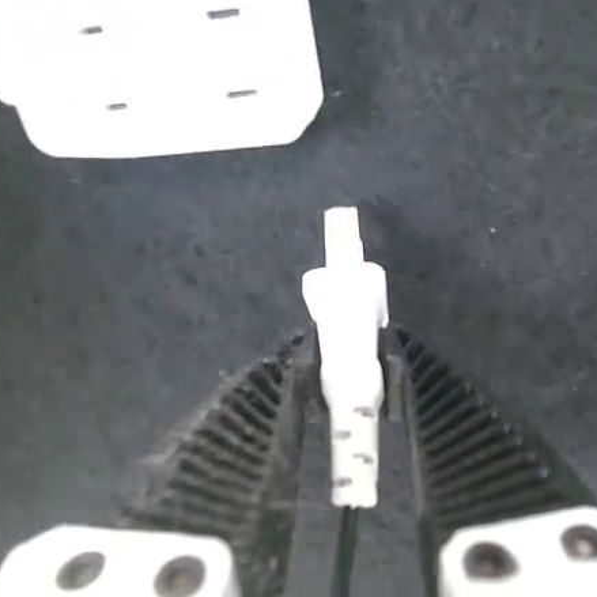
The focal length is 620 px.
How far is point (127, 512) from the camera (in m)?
0.08
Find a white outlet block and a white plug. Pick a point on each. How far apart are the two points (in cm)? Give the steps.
White outlet block: at (147, 65), depth ≈ 9.8 cm
White plug: at (344, 302), depth ≈ 11.7 cm
Offset across the image ≈ 4.9 cm
Depth offset = 11.7 - 9.8 = 1.9 cm
Distance = sqrt(offset across the image^2 + depth offset^2) = sqrt(4.9^2 + 1.9^2) = 5.3 cm
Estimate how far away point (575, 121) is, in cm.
11.5
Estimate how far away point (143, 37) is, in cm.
9.6
